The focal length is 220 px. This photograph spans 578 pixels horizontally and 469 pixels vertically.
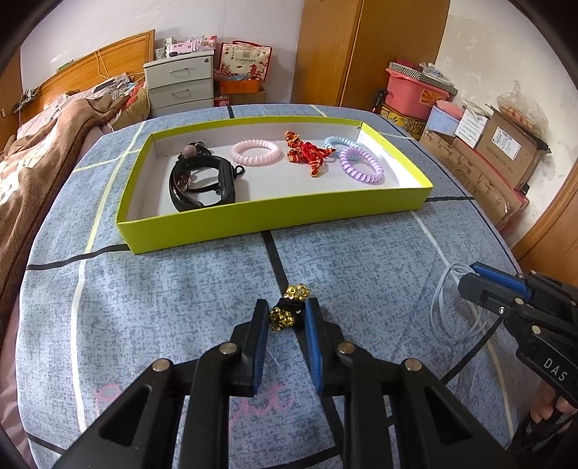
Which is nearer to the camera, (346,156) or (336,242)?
(336,242)

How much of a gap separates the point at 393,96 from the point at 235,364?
47.78 inches

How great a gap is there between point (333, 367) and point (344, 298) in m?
0.071

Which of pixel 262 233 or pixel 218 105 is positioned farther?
pixel 218 105

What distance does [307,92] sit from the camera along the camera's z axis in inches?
47.31

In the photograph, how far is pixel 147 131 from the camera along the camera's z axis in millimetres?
261

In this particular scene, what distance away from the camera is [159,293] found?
125mm

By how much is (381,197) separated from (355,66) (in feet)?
3.362

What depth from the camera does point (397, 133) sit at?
34.5 centimetres

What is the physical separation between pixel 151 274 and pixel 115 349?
0.059 meters

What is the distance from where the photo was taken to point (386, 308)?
0.452 feet

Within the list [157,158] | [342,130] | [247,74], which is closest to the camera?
[157,158]

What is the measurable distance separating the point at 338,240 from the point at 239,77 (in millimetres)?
1570

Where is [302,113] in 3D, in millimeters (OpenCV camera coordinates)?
(28, -224, 321)

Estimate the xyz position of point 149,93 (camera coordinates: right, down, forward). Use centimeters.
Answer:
(-75.7, -86.5, 83.4)

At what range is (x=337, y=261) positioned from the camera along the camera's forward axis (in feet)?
0.507

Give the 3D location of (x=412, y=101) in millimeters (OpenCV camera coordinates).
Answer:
(594, -687, 746)

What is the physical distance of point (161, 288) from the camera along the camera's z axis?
0.128 m

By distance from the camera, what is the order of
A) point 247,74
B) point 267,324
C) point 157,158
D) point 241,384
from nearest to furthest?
1. point 241,384
2. point 267,324
3. point 157,158
4. point 247,74

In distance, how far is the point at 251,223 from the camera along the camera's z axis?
152 mm

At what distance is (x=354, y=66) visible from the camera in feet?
2.441

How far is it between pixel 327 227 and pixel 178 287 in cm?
11.8

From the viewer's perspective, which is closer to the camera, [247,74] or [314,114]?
[314,114]
